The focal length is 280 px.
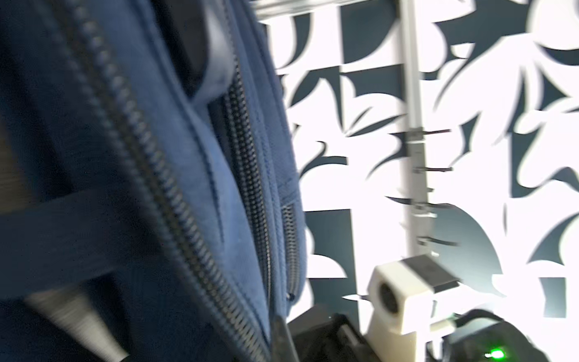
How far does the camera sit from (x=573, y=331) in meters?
0.674

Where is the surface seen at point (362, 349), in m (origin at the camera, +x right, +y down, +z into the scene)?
(0.049, 0.110, 0.203)

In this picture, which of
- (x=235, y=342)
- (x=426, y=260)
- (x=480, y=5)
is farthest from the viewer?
(x=480, y=5)

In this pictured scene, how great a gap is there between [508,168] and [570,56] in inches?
9.01

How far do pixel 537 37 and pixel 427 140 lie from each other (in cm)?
27.3

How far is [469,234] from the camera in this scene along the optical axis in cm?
67.9

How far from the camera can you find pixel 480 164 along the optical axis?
66.1 centimetres

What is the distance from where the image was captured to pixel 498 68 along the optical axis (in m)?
0.637

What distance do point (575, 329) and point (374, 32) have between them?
74.2cm

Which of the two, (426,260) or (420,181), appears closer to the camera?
(426,260)

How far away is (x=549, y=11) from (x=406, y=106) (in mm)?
302

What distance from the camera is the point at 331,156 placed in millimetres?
707

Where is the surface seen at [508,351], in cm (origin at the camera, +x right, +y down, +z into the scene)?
(13.9, 10.3, 19.9)

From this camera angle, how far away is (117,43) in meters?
0.047

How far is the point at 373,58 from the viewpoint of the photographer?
0.674m

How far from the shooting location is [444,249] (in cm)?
68.9

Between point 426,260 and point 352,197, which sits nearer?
point 426,260
